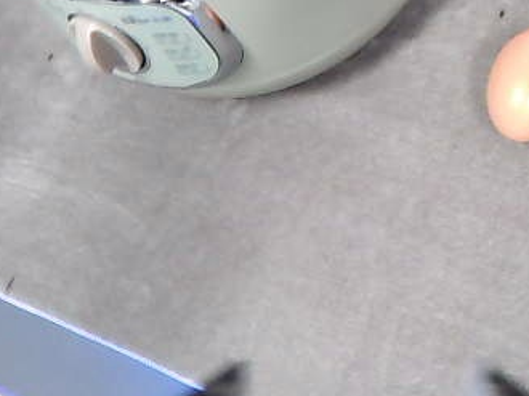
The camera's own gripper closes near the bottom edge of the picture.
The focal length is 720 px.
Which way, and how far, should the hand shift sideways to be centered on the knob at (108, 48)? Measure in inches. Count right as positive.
-4.9

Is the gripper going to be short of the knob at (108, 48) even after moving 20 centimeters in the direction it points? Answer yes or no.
yes

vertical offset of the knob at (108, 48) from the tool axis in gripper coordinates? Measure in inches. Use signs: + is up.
1.2

